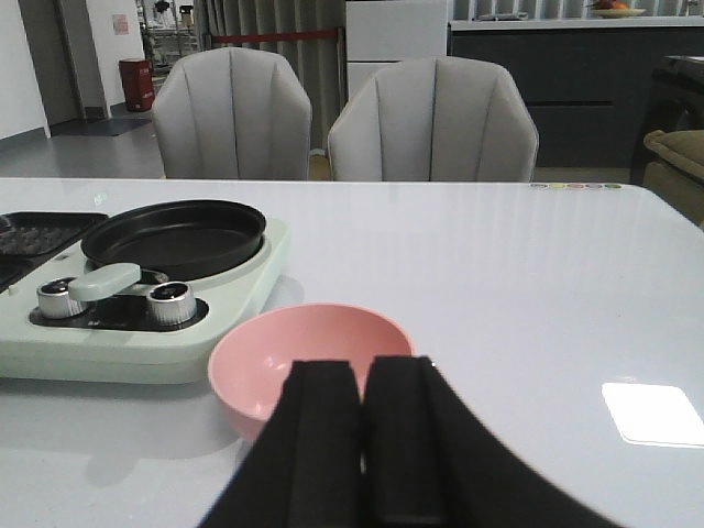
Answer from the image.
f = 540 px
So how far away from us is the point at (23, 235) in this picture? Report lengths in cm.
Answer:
roughly 57.4cm
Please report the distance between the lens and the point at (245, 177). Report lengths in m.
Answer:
roughly 1.833m
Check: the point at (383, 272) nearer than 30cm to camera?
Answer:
no
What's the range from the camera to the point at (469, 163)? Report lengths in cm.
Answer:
roughly 129.2cm
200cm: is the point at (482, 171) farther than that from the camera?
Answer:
no
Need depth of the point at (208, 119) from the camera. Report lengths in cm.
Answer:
roughly 174.3cm
